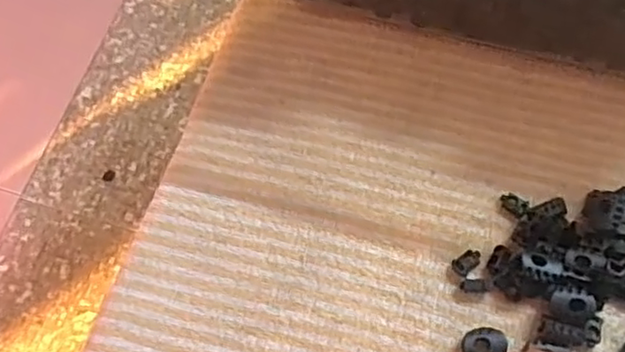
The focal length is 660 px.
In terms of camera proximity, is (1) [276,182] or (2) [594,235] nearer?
(2) [594,235]

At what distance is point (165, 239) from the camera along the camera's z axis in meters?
0.38

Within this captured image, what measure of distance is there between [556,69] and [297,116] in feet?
0.52

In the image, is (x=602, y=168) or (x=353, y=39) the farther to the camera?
(x=353, y=39)

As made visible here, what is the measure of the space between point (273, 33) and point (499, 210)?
179mm

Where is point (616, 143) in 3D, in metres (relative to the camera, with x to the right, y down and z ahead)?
(0.176, -0.019, 0.369)

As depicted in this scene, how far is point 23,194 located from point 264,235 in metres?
0.69

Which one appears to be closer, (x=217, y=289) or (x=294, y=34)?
(x=217, y=289)

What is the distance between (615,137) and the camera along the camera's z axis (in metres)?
0.37

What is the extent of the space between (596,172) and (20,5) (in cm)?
106.7

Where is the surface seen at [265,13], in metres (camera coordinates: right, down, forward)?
(-0.029, -0.106, 0.425)

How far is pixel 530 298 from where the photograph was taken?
345mm

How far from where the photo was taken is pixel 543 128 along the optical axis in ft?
1.24

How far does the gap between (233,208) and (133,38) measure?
74.3 cm

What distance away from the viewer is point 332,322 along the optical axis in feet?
1.16

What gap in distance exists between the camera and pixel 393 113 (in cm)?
39.2

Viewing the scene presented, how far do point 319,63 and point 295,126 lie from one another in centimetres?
4.6

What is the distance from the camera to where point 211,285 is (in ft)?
1.21

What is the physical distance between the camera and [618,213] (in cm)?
33.7

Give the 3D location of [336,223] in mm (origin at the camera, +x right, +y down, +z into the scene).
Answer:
(14, 26, 372)

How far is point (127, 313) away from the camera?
0.36 meters
